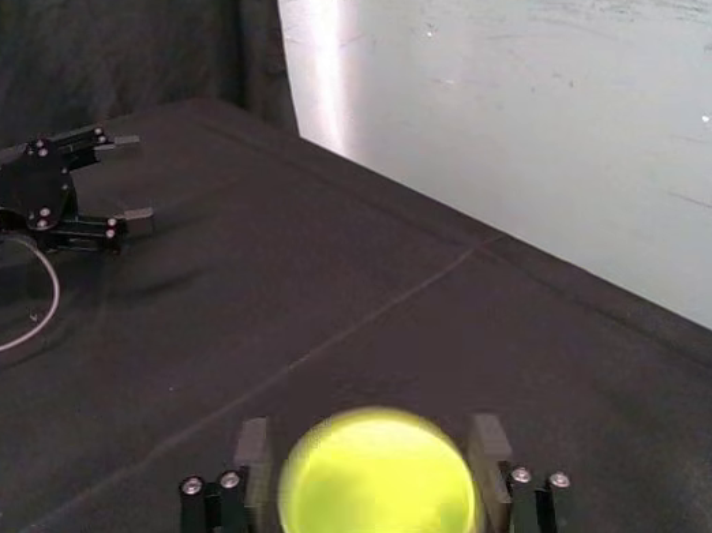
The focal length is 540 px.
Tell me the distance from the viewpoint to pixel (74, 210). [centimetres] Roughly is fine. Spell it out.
Thirty-six centimetres
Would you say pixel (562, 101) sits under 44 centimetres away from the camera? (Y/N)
N
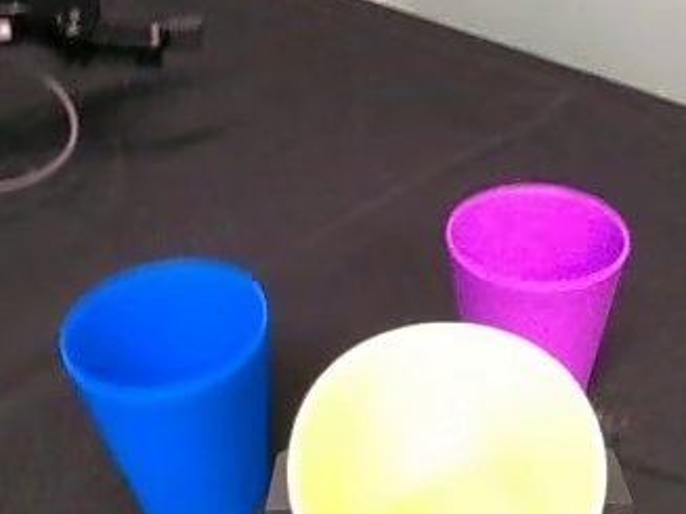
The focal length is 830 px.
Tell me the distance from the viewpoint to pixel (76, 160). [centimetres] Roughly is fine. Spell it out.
Fifty-three centimetres
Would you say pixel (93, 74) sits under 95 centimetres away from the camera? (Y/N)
Y
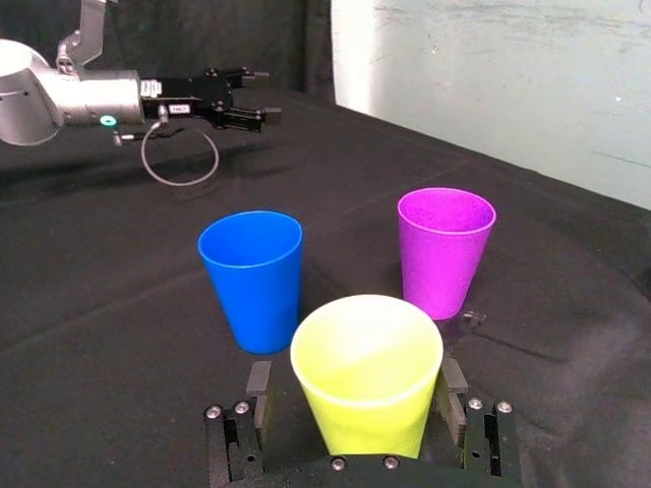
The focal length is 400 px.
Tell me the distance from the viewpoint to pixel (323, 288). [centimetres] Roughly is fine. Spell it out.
Thirty-three centimetres
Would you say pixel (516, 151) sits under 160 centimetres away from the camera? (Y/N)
Y
